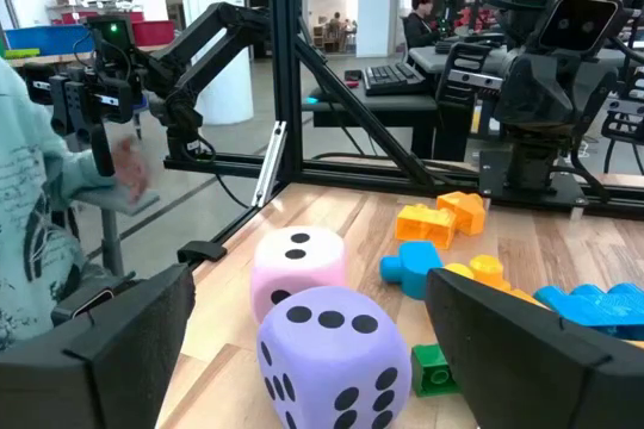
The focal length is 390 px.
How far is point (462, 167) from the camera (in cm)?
69.7
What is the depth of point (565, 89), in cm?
32.5
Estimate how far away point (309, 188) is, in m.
0.657
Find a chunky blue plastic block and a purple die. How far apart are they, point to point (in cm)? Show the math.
Chunky blue plastic block: at (615, 311), depth ≈ 30.6 cm
Purple die: at (333, 350), depth ≈ 22.7 cm
Difference in the image plane ≈ 23.7 cm
Depth difference = 30.6 − 22.7 = 7.9 cm
Straight-line distance = √(difference in the image plane² + depth difference²) = √(23.7² + 7.9²) = 25.0 cm
